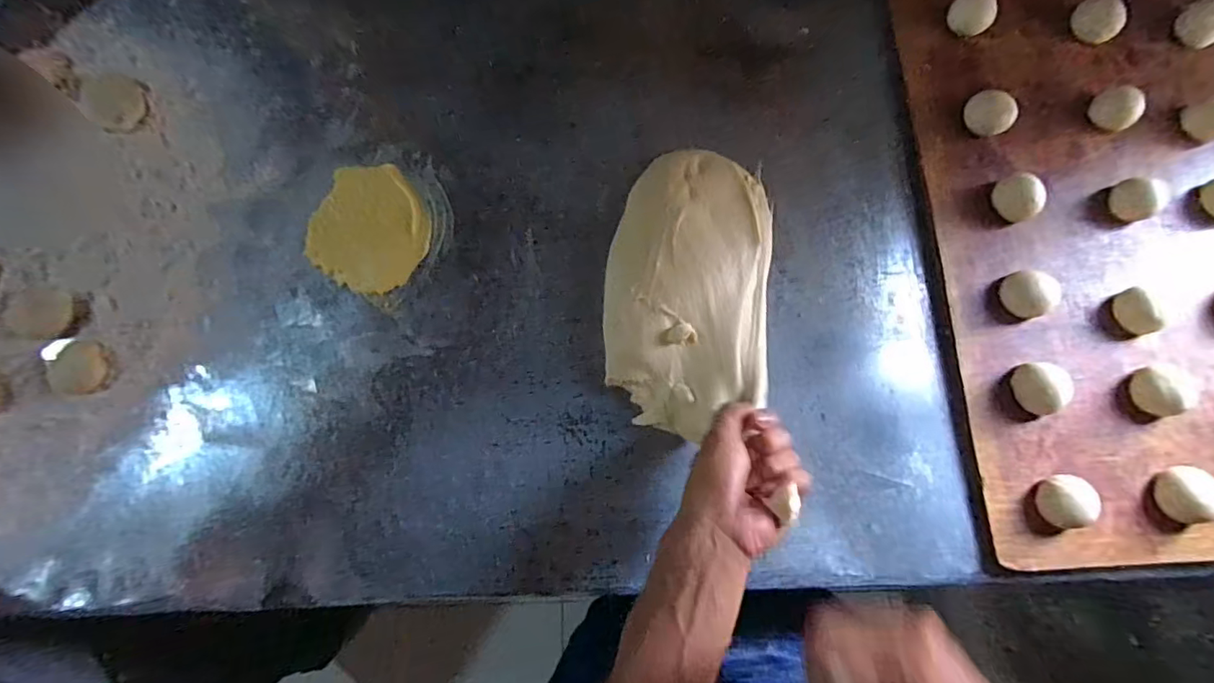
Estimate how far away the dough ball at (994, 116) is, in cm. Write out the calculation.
Edge pixels: (962, 113), (1018, 113)
Actual size ≈ 5.5 cm
Apparent size = 1018 − 962 = 56 px
Focal length ≈ 530 px
Distance = focal length × actual size ÷ apparent size = 530 × 5.5 ÷ 56 = 52.1 cm
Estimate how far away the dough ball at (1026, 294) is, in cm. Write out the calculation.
Edge pixels: (997, 294), (1061, 294)
Actual size ≈ 5.8 cm
Apparent size = 1061 − 997 = 64 px
Distance = focal length × actual size ÷ apparent size = 530 × 5.8 ÷ 64 = 48.0 cm
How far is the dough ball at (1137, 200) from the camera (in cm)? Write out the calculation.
Edge pixels: (1107, 200), (1169, 200)
Actual size ≈ 5.8 cm
Apparent size = 1169 − 1107 = 62 px
Distance = focal length × actual size ÷ apparent size = 530 × 5.8 ÷ 62 = 49.6 cm
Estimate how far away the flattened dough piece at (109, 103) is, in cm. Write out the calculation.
Edge pixels: (78, 102), (148, 102)
Actual size ≈ 7.2 cm
Apparent size = 148 − 78 = 70 px
Distance = focal length × actual size ÷ apparent size = 530 × 7.2 ÷ 70 = 54.5 cm
